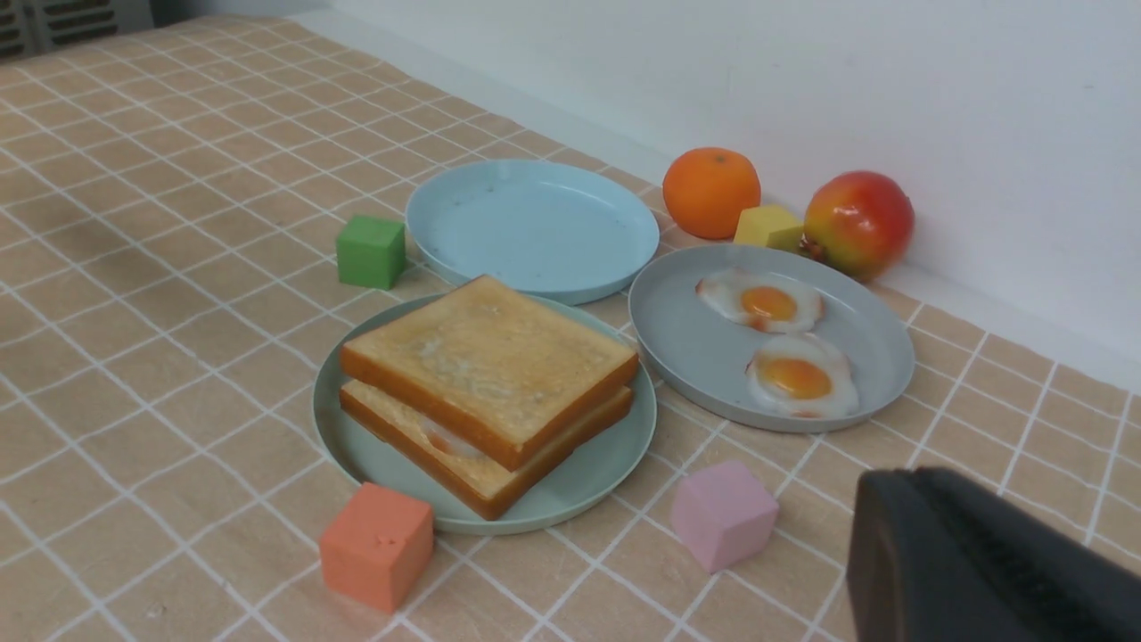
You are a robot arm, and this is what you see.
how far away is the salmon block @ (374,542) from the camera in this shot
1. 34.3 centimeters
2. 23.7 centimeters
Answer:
1
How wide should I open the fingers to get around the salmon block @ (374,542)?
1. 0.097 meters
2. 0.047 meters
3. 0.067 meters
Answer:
2
